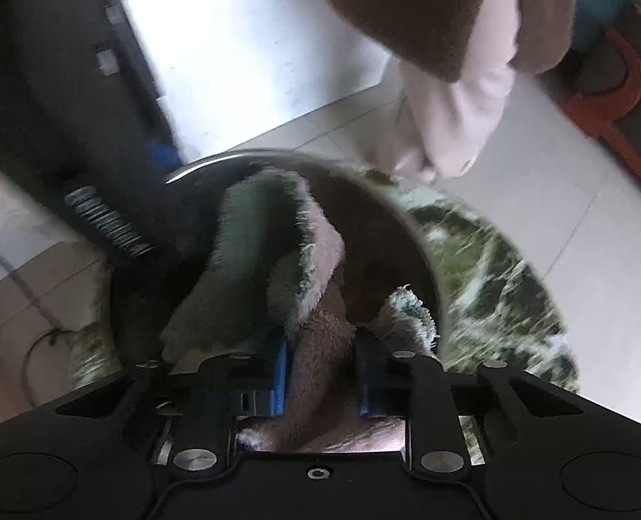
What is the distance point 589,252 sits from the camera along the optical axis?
3.074ft

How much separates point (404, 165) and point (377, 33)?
37.6cm

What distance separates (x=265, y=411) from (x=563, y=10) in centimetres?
59.7

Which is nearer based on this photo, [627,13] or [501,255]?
[501,255]

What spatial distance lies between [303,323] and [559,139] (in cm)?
132.1

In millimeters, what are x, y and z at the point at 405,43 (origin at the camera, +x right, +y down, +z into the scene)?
(100, -253, 437)

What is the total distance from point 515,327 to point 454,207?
0.285 ft

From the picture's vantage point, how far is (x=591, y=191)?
105.3cm

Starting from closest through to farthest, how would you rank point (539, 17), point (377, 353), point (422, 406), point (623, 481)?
point (623, 481) → point (422, 406) → point (377, 353) → point (539, 17)

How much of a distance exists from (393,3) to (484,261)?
0.335 m

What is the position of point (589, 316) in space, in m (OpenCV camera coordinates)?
(0.639, 0.140, 0.844)

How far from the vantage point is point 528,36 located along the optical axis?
42.7 centimetres

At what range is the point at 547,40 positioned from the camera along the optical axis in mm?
451

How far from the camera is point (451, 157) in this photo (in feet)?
2.286

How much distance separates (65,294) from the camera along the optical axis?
2.055 ft

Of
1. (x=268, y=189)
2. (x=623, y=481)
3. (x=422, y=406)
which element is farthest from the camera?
(x=268, y=189)

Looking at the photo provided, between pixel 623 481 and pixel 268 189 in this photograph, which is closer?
pixel 623 481

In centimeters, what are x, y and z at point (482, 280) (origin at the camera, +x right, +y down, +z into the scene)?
(9.9, 1.3, 24.4)

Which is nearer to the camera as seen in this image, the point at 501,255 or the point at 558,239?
the point at 501,255

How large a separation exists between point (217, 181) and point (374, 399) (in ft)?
0.371

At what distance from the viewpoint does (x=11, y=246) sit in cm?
57.4

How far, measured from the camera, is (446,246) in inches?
9.79

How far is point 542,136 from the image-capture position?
3.641 ft
